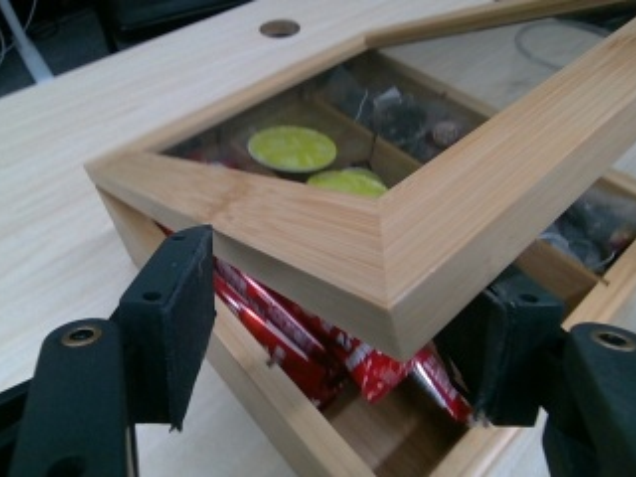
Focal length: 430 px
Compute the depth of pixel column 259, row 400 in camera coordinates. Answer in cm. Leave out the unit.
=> 18
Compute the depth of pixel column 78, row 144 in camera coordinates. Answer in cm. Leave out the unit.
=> 37
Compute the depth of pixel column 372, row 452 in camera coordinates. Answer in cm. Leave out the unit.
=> 22
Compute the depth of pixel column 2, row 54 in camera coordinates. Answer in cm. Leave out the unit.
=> 163
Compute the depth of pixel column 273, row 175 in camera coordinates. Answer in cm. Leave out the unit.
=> 24
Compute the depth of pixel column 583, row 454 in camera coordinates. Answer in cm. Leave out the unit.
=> 7
